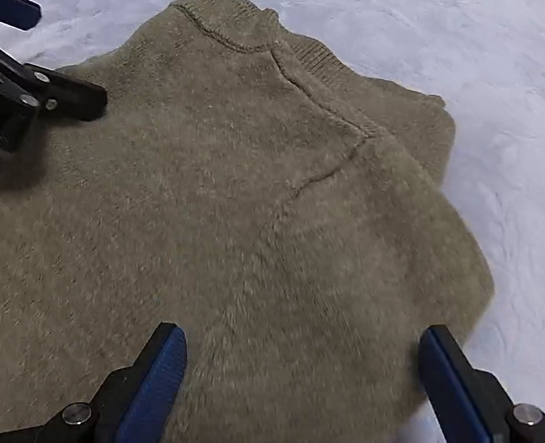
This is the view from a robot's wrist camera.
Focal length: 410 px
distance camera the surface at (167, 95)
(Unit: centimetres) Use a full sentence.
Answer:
From where the picture was taken, the surface at (167, 95) is about 18.5 centimetres away.
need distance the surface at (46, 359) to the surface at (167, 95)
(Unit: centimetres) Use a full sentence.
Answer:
The actual distance between the surface at (46, 359) and the surface at (167, 95) is close to 12.8 centimetres.
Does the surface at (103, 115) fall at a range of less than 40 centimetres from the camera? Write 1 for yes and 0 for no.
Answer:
1
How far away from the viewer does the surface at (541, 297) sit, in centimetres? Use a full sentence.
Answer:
The camera is separated from the surface at (541, 297) by 16.4 centimetres.
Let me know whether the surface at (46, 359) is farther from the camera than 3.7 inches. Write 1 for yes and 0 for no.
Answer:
1
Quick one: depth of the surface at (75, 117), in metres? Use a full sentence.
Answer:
Relative to the camera, the surface at (75, 117) sits at a depth of 0.171 metres.
